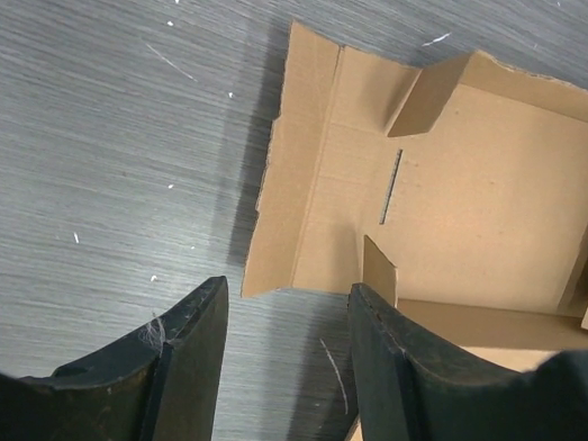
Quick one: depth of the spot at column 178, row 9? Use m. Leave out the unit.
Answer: 0.275
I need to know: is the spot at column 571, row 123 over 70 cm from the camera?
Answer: No
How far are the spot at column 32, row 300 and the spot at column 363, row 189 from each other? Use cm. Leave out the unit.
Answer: 24.4
